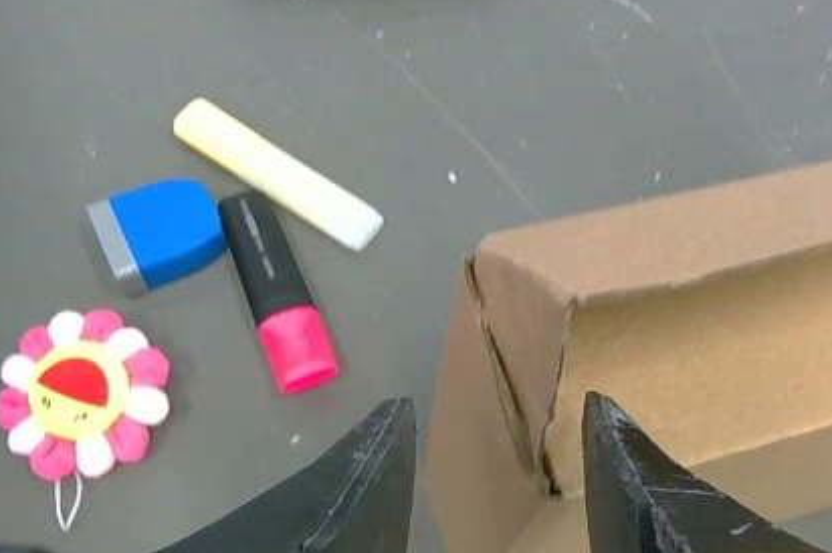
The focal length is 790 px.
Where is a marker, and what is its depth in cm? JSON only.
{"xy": [289, 327], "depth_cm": 34.6}
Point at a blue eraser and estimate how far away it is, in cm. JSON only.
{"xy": [160, 233], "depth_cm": 35.5}
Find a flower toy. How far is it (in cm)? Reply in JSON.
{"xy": [79, 404], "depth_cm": 31.8}
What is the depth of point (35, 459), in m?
0.31
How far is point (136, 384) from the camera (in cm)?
32.5
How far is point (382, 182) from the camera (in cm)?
40.8
